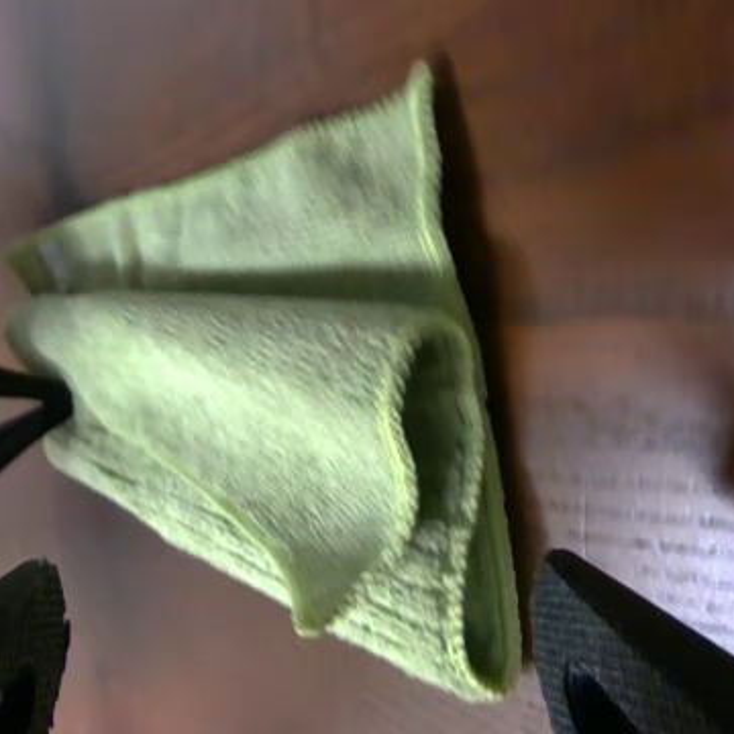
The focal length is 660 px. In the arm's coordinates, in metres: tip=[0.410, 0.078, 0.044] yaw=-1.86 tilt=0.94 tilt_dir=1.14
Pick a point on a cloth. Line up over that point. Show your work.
Cloth: pixel (247, 325)
Spot straight below the gripper: (526, 491)
Error right in the image ~ -0.066 m
Error up in the image ~ 0.022 m
Image right, in the arm's axes = (cos(yaw), sin(yaw)) = (cos(-1.86), sin(-1.86)) = (-0.285, -0.958)
Image up, in the arm's axes = (-sin(yaw), cos(yaw)) = (0.958, -0.285)
Move = error right * image right + error up * image up = -0.066 * (-0.285, -0.958) + 0.022 * (0.958, -0.285) = (0.040, 0.057) m
New position = tip + move = (0.410, 0.078) + (0.040, 0.057) = (0.450, 0.135) m
Distance to move = sqrt(0.040**2 + 0.057**2) = 0.070 m
Lined up before the move (within 0.02 m)? 0.070 >= 0.02, so no
